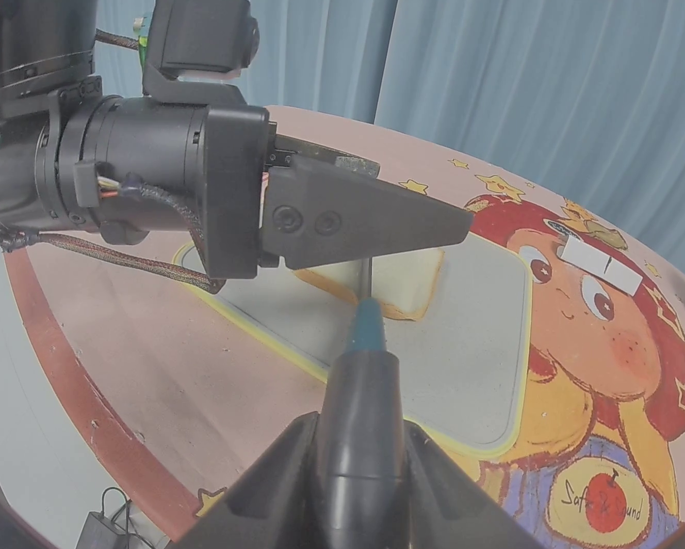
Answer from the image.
**Find the distance between the surface at (x=129, y=159) and the camera. (in cm)**
7.3 cm

**Can you tell if the surface at (x=319, y=396) is more than 30 cm away from the camera?**
Nope

**depth of the knife at (x=362, y=446)
(in cm)**
6.0 cm

**is the surface at (x=322, y=221) behind the surface at (x=591, y=255) depth-wise**
Nope

**Need depth of the surface at (x=436, y=352) from the camera. (in cm)**
15.3 cm

**20 cm — is the surface at (x=414, y=148) closer than that to the camera?**
Nope

